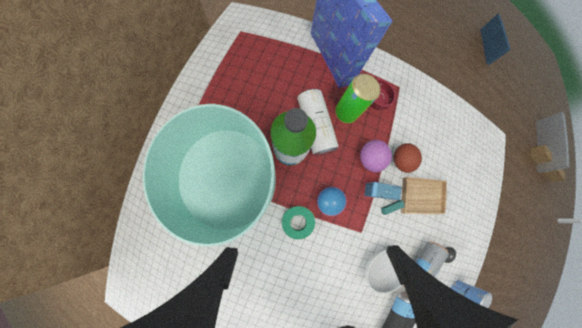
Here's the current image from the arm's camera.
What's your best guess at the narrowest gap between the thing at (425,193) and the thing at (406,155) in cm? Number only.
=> 1.0
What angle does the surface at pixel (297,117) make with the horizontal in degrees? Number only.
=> 0
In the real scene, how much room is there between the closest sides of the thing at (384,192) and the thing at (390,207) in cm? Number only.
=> 0.9
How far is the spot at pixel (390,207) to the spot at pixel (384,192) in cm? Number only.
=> 5.0
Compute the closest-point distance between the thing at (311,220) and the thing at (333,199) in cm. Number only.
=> 1.7
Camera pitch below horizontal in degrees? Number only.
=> 82
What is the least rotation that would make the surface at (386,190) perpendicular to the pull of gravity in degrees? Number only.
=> 0
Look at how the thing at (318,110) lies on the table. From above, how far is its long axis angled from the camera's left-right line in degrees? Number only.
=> 76
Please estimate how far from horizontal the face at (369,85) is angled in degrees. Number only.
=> 0
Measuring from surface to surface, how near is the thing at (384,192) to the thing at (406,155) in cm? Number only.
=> 3.5
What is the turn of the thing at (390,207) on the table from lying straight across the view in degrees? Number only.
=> 17
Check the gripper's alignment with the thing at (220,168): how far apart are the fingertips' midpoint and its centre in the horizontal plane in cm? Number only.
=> 14.9
